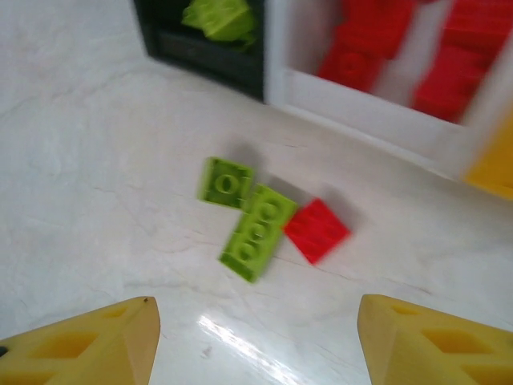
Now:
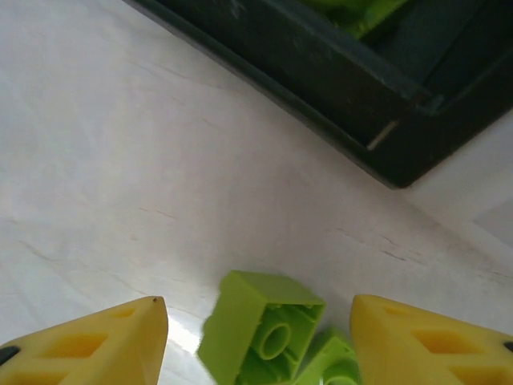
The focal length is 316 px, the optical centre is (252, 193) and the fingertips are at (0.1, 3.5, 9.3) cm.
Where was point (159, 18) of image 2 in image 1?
[173, 64]
